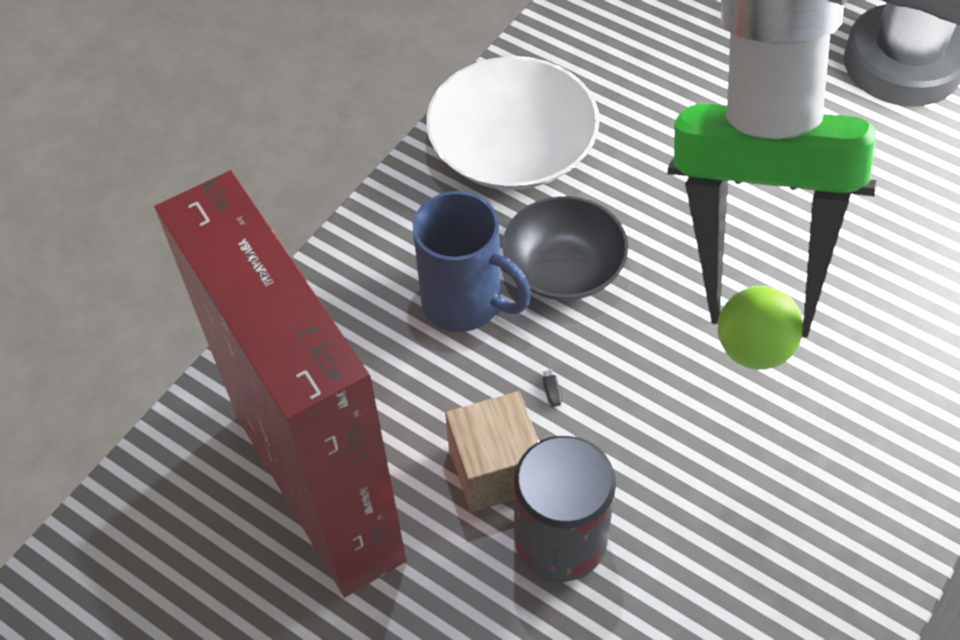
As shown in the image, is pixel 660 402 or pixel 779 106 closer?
pixel 779 106

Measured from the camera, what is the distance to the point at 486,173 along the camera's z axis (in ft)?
3.897

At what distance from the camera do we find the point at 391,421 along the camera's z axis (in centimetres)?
104.8

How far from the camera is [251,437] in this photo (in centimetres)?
101.6

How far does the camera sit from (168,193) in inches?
85.90

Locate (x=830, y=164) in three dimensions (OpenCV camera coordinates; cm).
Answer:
(21.0, -9.3, 74.2)

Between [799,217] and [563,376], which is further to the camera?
[799,217]

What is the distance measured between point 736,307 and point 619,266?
27.2 centimetres

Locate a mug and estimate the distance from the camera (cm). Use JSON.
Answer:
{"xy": [463, 279], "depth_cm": 102.9}

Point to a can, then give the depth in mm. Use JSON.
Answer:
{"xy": [563, 507], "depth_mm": 881}

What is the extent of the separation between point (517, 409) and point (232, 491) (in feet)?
0.804

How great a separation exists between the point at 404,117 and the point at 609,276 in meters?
1.235

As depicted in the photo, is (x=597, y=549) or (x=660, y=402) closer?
(x=597, y=549)

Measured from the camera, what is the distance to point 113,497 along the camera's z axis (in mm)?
1016

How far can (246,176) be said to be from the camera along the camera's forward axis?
2199 millimetres

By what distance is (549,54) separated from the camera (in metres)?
1.279

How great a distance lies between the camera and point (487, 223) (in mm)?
1056

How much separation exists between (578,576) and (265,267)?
1.177ft

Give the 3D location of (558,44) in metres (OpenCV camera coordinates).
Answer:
(0.081, -0.285, 1.286)
